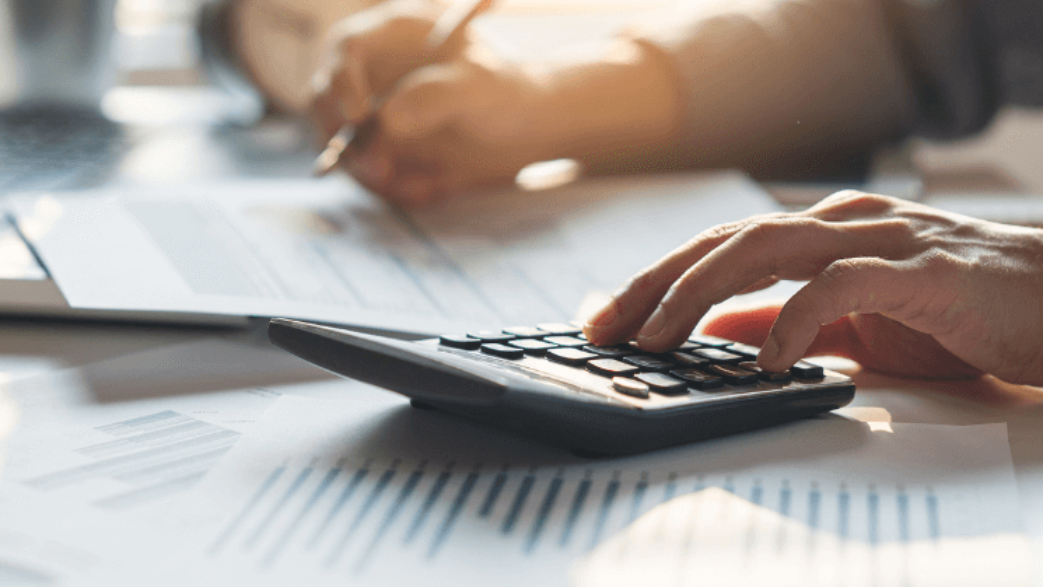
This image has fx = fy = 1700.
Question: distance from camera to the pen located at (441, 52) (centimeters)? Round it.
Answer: ~73 cm

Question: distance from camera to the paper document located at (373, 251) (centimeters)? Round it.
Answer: ~61 cm

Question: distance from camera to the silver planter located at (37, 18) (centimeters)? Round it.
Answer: ~89 cm

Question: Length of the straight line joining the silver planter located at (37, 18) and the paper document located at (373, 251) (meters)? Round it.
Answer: ~0.35 m

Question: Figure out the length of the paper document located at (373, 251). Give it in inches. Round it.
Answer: ~10 in

